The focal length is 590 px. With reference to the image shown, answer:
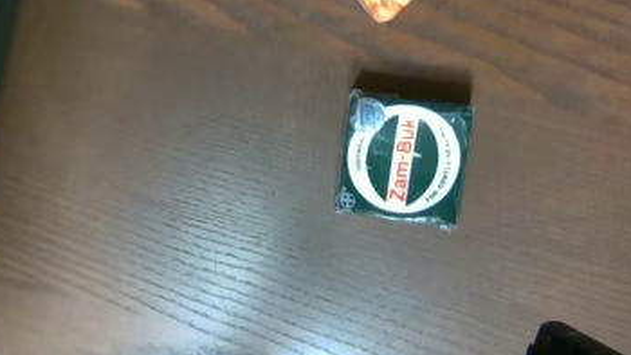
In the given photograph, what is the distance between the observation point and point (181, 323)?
0.354m

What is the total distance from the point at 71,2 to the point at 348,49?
6.37 inches

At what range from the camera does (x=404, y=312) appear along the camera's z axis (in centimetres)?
34.6

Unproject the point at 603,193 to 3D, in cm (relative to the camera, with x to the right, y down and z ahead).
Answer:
(14.9, 0.8, 32.7)

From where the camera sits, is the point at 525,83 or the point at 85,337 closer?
the point at 525,83

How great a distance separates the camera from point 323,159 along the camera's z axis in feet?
1.085

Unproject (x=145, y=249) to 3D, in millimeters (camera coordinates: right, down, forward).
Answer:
(-103, 44, 347)

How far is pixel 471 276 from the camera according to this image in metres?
0.339

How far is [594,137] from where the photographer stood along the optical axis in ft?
1.057

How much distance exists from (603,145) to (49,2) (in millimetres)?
314

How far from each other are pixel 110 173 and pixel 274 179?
0.324ft

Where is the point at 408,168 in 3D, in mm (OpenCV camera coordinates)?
(46, -5, 305)

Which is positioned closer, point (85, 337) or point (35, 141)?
point (35, 141)

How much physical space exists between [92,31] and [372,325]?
235 millimetres

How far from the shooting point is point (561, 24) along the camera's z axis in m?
0.312

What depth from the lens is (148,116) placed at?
33.1 cm

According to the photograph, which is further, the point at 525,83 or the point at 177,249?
the point at 177,249

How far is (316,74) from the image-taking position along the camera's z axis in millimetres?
322

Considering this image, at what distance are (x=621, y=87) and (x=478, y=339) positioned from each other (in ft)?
0.505

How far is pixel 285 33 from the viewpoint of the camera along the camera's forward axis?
0.319 m

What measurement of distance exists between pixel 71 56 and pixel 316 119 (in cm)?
14.8
